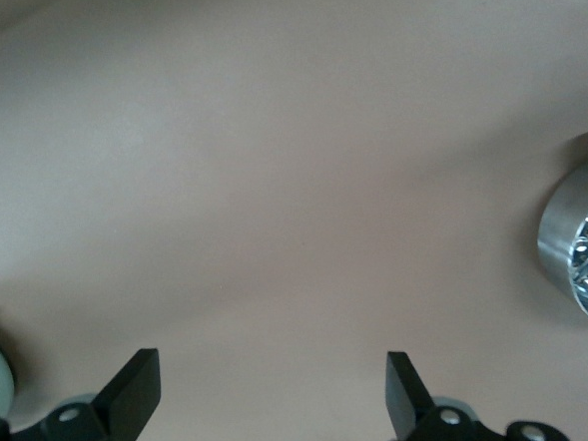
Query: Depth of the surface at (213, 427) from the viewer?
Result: roughly 0.677 metres
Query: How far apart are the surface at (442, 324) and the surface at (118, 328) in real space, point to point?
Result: roughly 0.508 metres
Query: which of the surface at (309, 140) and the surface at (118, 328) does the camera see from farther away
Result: the surface at (118, 328)
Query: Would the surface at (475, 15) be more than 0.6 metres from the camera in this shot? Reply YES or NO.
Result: NO
